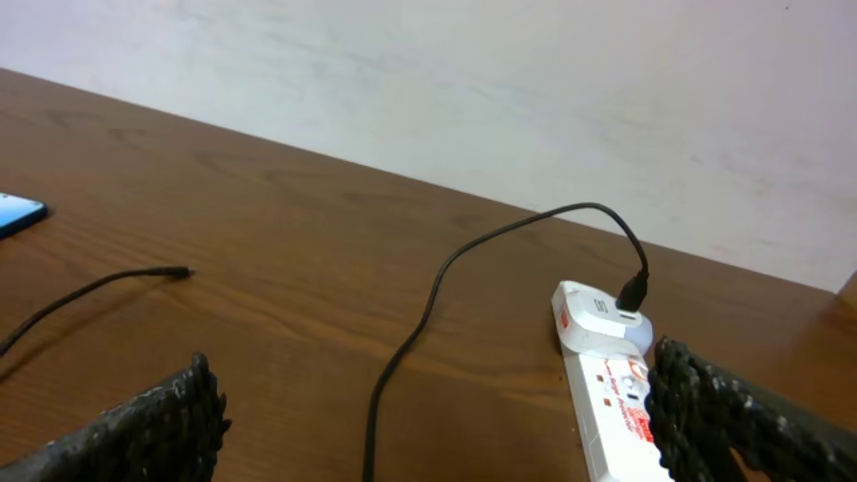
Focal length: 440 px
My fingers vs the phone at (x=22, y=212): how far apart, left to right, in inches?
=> 13.2 inches to the left.
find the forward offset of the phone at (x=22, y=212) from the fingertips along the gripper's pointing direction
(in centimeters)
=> 26.0 centimeters.
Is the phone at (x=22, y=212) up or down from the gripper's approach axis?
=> Down.
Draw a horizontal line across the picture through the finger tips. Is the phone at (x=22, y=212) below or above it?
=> Above.
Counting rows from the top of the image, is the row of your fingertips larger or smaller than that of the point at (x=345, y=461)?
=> Smaller.
